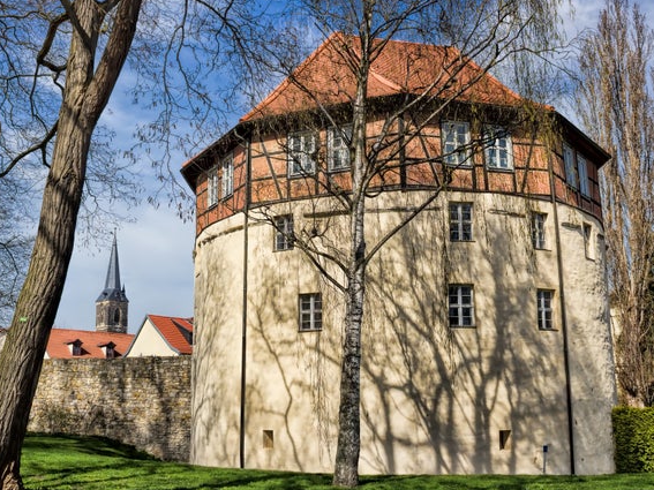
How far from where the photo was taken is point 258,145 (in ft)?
57.6

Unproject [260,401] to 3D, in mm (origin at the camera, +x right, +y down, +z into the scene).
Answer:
(-1488, 3483, 16518)

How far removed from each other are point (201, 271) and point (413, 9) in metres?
10.7

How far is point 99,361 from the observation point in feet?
83.2

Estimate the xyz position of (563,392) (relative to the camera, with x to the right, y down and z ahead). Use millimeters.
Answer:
(5142, 3216, 16529)

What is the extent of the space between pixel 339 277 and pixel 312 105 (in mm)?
4984

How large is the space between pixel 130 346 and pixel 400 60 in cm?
3912

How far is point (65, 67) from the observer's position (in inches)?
382

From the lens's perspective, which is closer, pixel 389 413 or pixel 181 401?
pixel 389 413

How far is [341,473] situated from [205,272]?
370 inches

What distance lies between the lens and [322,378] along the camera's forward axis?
52.0ft

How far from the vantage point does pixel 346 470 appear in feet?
34.6

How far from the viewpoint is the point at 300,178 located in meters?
16.6

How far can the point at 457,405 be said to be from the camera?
1556 cm

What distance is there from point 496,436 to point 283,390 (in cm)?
457

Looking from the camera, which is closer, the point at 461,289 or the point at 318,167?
the point at 318,167

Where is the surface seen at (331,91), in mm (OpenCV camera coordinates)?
(73, -2498, 12153)

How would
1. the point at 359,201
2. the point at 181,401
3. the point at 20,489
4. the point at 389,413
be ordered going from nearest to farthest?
1. the point at 20,489
2. the point at 359,201
3. the point at 389,413
4. the point at 181,401

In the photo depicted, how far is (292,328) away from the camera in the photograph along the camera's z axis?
16377 mm

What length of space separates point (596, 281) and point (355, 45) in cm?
988

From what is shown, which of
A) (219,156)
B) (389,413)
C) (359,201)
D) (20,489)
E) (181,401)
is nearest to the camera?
(20,489)

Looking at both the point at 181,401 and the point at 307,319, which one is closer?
the point at 307,319

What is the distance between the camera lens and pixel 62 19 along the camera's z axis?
9156 mm
